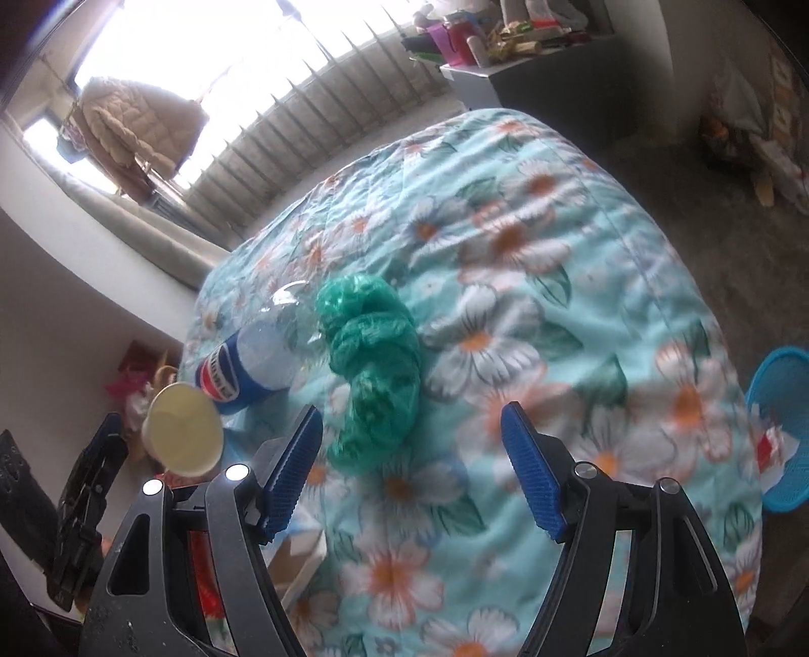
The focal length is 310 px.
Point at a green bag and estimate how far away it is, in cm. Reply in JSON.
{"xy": [374, 354], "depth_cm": 15.8}
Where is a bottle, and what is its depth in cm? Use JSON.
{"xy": [253, 364], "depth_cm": 21.0}
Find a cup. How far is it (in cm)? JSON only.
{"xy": [182, 435], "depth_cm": 18.5}
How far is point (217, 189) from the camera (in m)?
1.814
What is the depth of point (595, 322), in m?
0.141
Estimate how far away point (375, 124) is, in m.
1.745
